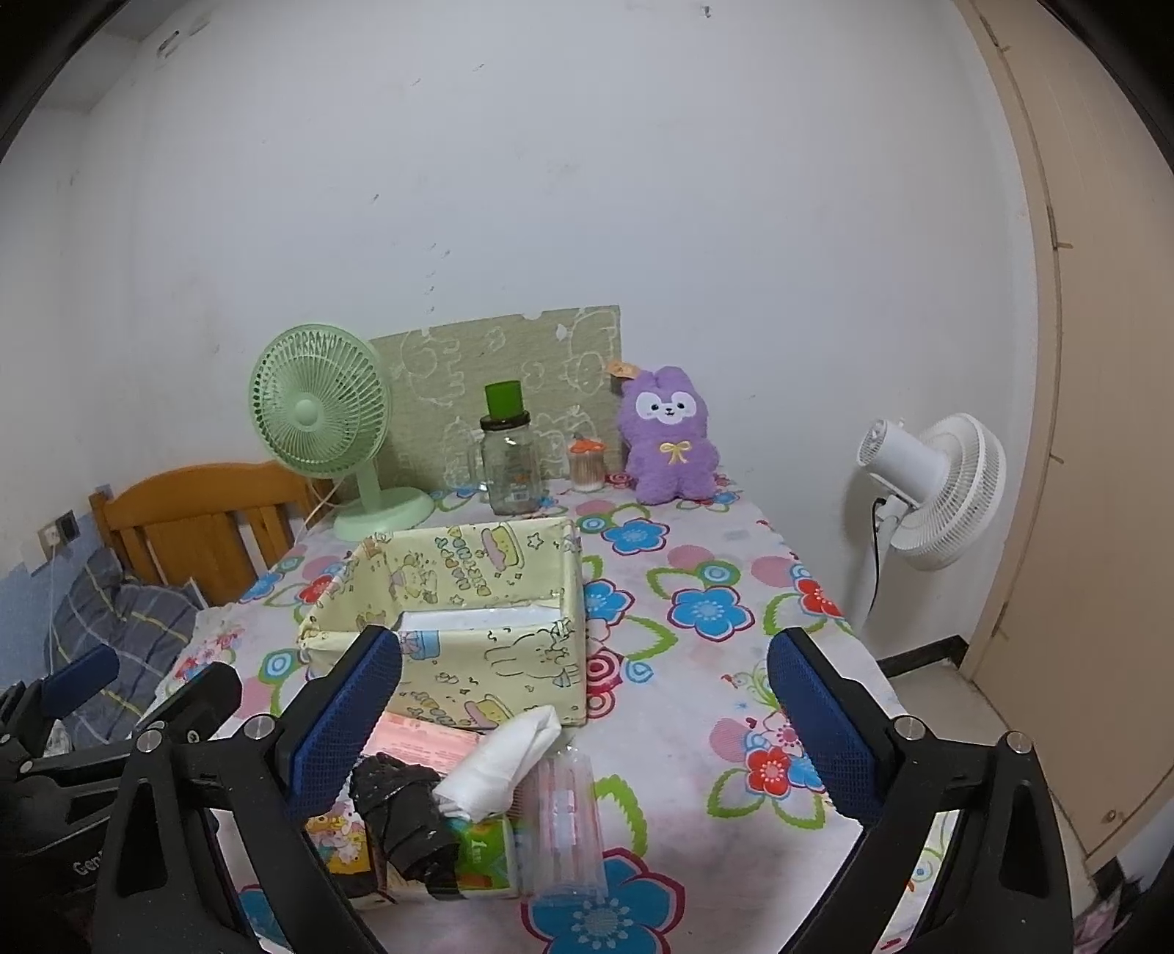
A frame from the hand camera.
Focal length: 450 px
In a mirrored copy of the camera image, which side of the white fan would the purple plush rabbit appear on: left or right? right
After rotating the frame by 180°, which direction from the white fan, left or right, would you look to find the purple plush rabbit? right
